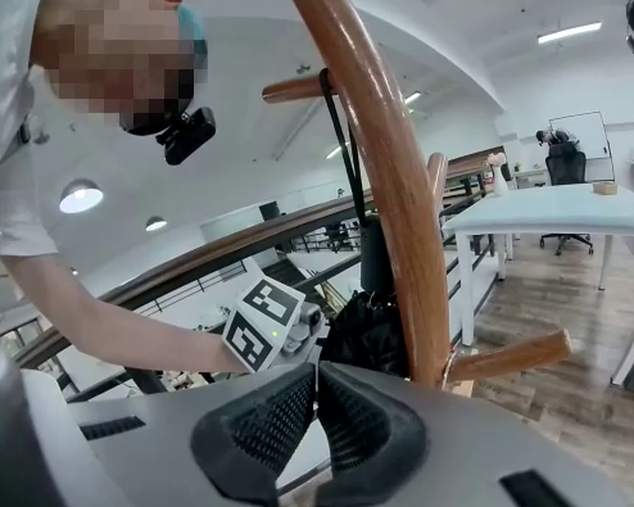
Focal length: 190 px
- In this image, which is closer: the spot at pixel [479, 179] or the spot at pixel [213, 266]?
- The spot at pixel [213, 266] sits closer.
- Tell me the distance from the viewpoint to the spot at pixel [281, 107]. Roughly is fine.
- Estimated at 12 feet.
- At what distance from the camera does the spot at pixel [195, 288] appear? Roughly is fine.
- It's about 19 feet away.
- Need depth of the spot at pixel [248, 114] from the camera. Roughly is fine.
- Close to 12 feet.
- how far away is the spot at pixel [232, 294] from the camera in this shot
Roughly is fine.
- Maybe 21 feet.
